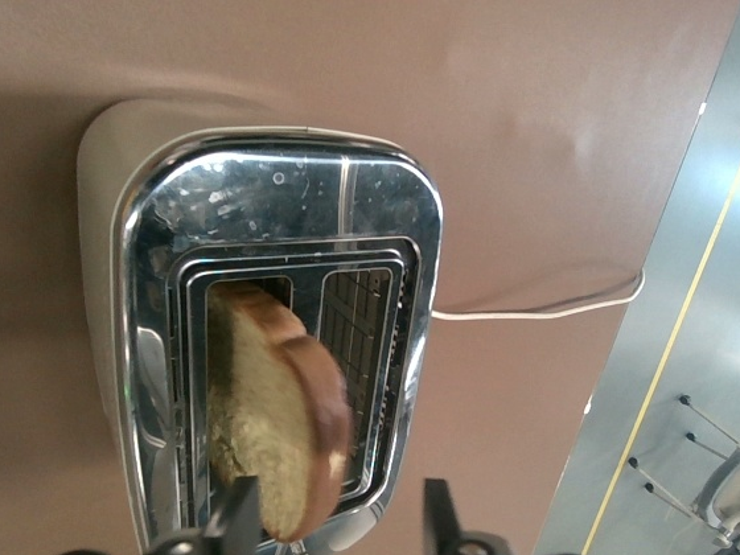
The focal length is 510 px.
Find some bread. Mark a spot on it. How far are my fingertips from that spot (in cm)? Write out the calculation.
Where the fingertips would meet: pixel (345, 505), depth: about 16.4 cm
Bread: pixel (276, 424), depth: about 20.9 cm
Forward = object depth - fingertip depth = 20.9 - 16.4 = 4.5 cm
Right of the fingertips: about -3.1 cm
Down from the fingertips: about -1.7 cm
Total distance = sqrt(forward^2 + right^2 + down^2) = sqrt(4.5^2 + (-3.1)^2 + (-1.7)^2) = 5.7 cm
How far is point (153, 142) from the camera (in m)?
0.193
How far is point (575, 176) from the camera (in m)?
0.566
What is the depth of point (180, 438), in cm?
22.1
